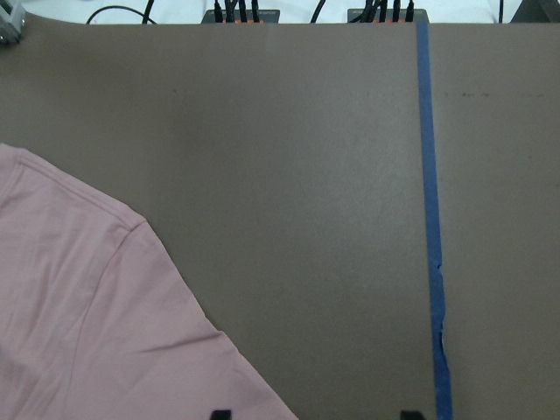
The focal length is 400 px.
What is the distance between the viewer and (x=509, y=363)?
0.852 ft

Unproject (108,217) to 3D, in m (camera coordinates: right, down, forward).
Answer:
(-0.135, 0.007, 0.315)

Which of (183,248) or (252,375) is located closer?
(252,375)

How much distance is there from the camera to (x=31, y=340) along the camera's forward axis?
28.5 cm

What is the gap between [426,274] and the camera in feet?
0.93

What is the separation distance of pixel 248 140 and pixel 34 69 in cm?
22.2

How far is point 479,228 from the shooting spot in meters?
0.29

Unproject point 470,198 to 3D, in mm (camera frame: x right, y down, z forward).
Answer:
(142, -8, 303)

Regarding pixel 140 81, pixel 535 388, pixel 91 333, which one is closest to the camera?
pixel 535 388

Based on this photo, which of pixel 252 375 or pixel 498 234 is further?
pixel 498 234

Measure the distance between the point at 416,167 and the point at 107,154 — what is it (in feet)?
0.83

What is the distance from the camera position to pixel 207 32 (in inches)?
14.95

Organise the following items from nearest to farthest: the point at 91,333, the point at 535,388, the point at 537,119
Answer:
1. the point at 535,388
2. the point at 91,333
3. the point at 537,119

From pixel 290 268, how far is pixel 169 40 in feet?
0.81

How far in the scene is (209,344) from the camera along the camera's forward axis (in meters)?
0.28

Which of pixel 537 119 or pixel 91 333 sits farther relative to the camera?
pixel 537 119

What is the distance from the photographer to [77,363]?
277 mm

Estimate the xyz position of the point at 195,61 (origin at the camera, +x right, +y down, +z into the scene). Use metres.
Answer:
(-0.078, -0.134, 0.369)

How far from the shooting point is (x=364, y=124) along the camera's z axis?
0.33m

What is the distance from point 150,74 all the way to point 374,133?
8.17 inches

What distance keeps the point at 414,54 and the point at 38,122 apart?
1.101ft

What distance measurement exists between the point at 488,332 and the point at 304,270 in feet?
0.42

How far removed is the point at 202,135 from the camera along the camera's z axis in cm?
33.9
